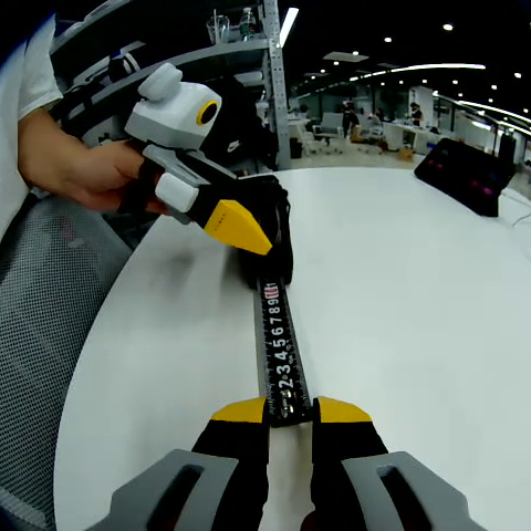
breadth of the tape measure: 24 mm.
